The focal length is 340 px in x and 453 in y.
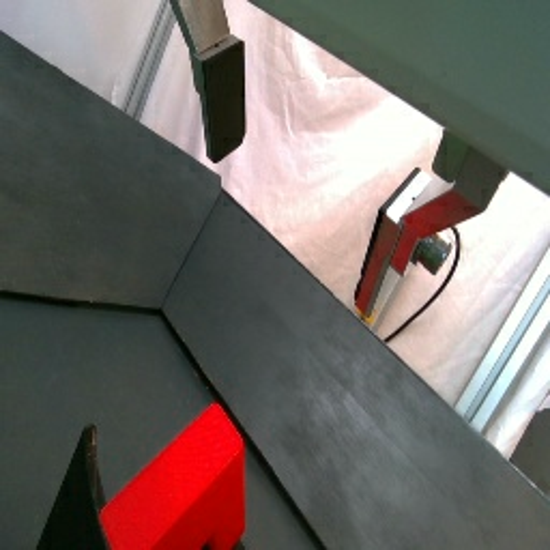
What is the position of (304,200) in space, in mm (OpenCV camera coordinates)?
(68, -111, 653)

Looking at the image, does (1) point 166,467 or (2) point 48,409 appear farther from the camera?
(2) point 48,409

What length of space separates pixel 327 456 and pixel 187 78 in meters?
0.762

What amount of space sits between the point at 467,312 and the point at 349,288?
0.179 meters

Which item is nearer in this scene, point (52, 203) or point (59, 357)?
point (59, 357)

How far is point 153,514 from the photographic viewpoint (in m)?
0.145

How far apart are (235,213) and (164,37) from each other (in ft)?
1.788

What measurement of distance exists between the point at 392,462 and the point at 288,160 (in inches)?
18.89

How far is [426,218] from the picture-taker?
0.096 m

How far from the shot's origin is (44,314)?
1.132ft

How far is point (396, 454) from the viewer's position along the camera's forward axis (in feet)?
1.238

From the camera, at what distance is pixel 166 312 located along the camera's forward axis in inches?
18.91

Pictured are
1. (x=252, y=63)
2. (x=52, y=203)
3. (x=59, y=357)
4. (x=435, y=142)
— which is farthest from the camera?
(x=252, y=63)

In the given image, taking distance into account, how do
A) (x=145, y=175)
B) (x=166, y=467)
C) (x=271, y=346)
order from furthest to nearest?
1. (x=145, y=175)
2. (x=271, y=346)
3. (x=166, y=467)

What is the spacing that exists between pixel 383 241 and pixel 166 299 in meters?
0.428

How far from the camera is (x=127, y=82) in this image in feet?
3.010

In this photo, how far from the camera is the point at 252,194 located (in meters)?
0.725

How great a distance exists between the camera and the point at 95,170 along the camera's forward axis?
417 mm

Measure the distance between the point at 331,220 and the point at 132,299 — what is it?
350 mm

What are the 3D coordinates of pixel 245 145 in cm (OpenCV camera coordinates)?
(-5.1, -22.4, 76.0)

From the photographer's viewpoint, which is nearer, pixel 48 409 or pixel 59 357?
pixel 48 409

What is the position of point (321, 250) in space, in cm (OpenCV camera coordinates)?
(9.5, -3.6, 60.7)

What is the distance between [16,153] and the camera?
34.5cm
